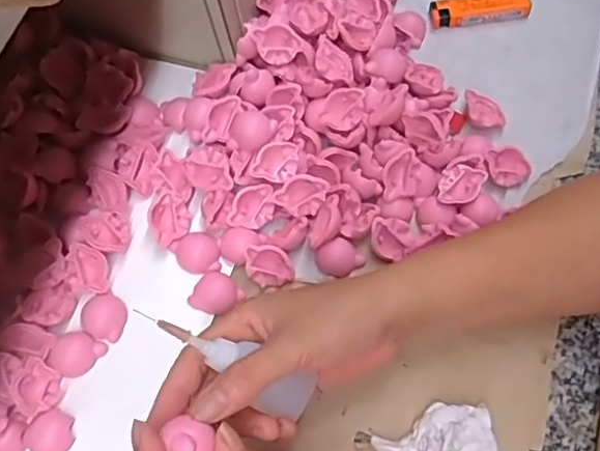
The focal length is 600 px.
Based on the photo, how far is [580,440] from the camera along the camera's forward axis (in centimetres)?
35.9

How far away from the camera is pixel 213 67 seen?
1.538 feet

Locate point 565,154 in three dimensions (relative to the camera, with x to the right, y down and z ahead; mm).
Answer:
(197, -52, 435)

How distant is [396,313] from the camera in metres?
0.328

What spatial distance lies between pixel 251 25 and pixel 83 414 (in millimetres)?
293

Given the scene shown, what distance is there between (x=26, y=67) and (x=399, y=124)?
27.8 centimetres

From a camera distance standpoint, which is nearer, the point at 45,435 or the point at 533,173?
the point at 45,435

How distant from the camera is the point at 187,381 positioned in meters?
0.325

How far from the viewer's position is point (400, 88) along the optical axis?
0.432 meters

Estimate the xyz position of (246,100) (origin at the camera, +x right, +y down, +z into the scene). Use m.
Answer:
(-0.039, -0.092, 0.451)

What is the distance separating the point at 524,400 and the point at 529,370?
2.0 centimetres

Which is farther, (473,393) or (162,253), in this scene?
(162,253)

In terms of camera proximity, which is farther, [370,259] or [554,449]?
[370,259]

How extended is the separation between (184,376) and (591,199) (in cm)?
26.0

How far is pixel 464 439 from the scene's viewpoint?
0.357m

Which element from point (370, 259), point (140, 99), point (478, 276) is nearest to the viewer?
point (478, 276)

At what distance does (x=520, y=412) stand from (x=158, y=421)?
22.4 centimetres

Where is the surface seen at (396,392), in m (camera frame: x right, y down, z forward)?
(0.063, 0.109, 0.384)

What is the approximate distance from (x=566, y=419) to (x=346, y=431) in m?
0.140

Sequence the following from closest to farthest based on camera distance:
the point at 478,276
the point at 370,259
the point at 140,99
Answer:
1. the point at 478,276
2. the point at 370,259
3. the point at 140,99

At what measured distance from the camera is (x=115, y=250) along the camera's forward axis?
41.4 centimetres

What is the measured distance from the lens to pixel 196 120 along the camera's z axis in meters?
0.447

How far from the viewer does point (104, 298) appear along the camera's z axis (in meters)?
0.403
